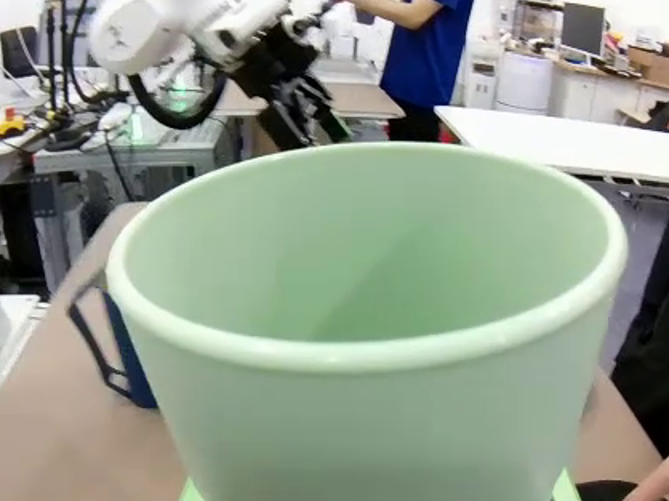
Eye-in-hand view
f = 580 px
Distance from pixel (517, 384) to the tumbler at (380, 383)? Answer in mm. 17 mm
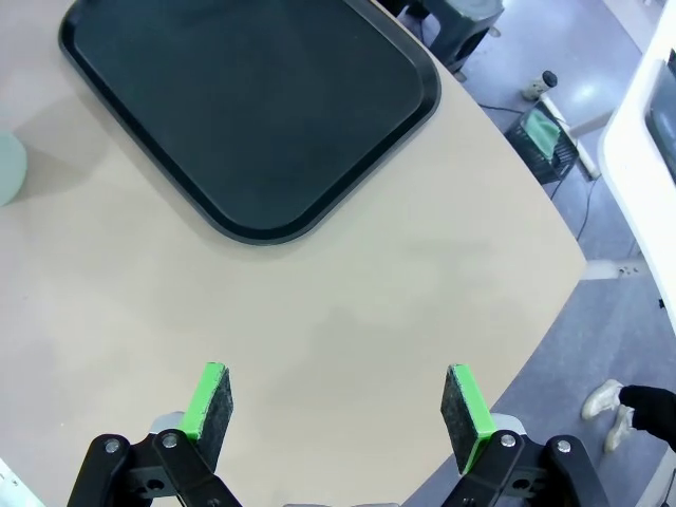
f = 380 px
Distance from the bare table at (350, 285) to pixel (64, 45)? Answer in mm. 360 mm
